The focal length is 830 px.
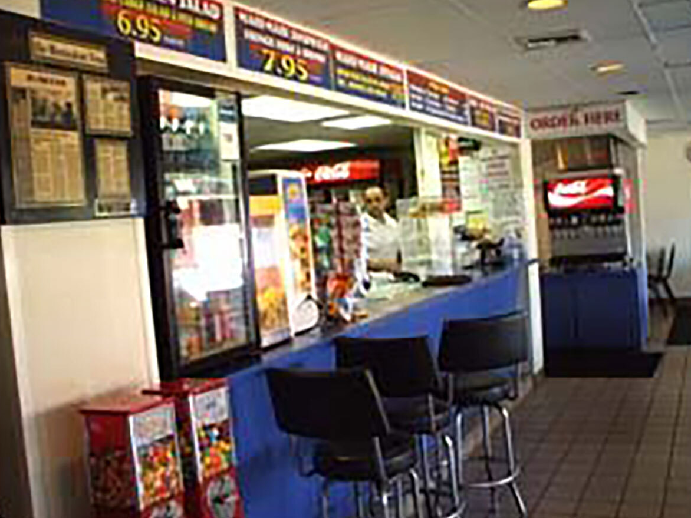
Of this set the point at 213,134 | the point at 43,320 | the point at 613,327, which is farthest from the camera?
the point at 613,327

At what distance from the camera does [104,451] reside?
84.9 inches

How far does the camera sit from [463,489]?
4243 mm

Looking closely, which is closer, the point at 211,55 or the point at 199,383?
the point at 199,383

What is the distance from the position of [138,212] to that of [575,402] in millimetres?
4619

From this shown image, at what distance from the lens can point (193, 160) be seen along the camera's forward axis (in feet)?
9.04

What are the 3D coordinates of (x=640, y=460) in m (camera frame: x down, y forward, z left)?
(1.13, 4.66, -1.65)

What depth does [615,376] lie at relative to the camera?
7.11 m

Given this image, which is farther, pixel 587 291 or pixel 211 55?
pixel 587 291

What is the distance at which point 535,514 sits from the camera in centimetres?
394

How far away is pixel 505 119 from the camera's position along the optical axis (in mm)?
6833

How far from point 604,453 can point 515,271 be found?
2.01m

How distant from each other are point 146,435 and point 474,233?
488 centimetres

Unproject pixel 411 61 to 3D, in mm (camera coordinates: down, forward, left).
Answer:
(-1088, 4574, -362)

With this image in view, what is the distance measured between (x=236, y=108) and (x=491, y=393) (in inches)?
71.2

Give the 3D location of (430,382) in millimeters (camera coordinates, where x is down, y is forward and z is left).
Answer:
(479, 3229, -329)

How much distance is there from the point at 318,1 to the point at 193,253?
111 cm

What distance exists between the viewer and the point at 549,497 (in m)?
4.17

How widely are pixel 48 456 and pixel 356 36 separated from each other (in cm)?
243

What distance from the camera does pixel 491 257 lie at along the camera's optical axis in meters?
6.68

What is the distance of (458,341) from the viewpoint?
3608mm

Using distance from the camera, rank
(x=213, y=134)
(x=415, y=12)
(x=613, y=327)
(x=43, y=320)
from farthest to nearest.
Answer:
(x=613, y=327), (x=415, y=12), (x=213, y=134), (x=43, y=320)
